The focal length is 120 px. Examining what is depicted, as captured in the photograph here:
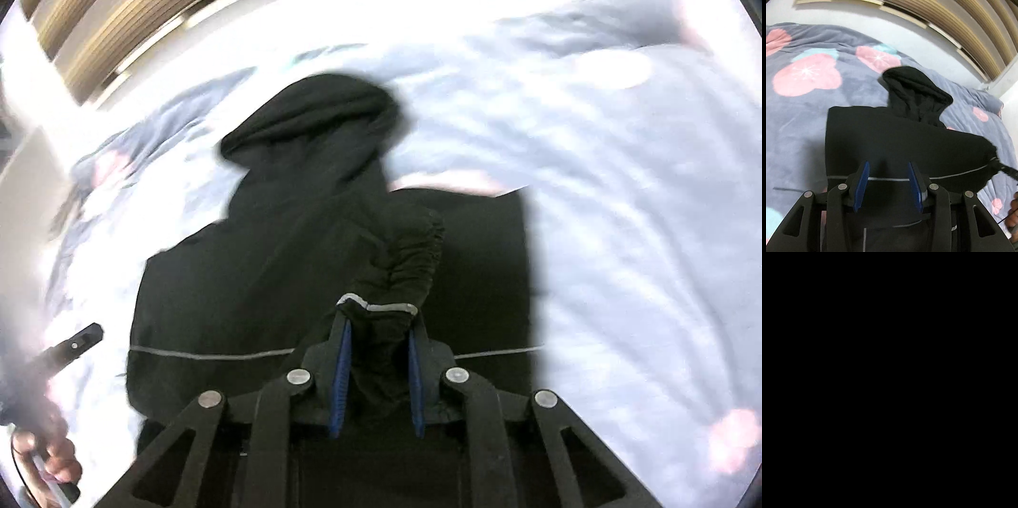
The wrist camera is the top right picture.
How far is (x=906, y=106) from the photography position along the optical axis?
35.7 cm

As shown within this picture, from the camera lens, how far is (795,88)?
9.09 inches

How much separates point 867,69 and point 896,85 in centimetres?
13.1

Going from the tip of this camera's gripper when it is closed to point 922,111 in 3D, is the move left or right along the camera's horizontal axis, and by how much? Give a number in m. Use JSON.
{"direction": "right", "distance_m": 0.103}

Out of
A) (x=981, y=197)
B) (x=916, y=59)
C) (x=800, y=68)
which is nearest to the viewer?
(x=800, y=68)

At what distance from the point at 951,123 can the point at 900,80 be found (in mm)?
293

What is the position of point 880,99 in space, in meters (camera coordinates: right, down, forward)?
(-0.034, -0.081, 0.356)

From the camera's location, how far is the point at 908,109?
35.5 centimetres

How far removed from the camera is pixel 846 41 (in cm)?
41.9

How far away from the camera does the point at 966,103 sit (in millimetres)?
651

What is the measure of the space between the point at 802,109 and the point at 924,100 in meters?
0.39

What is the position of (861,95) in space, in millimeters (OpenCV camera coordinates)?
(-88, -88, 328)

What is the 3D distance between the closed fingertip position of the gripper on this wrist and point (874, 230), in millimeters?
155

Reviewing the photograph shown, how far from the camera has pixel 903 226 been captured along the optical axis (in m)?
0.18

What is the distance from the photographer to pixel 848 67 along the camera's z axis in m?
0.36

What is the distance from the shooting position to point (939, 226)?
4.1 centimetres

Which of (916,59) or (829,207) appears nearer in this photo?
(829,207)

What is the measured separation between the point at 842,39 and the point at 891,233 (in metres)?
0.69

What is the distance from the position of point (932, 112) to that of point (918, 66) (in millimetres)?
294

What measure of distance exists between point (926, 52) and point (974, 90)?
0.46 m

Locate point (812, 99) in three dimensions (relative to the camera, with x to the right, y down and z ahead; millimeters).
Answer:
(-198, -69, 244)

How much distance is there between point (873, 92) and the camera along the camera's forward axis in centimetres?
35.7

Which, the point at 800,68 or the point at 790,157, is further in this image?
the point at 800,68

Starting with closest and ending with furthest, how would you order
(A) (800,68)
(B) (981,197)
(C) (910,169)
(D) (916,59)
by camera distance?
(C) (910,169) → (A) (800,68) → (B) (981,197) → (D) (916,59)

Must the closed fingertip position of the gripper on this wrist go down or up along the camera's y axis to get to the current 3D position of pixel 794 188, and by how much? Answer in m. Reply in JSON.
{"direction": "down", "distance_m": 0.070}

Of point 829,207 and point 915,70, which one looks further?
point 915,70

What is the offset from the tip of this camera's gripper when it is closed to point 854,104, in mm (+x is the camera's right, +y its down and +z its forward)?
(-96, -97, 172)
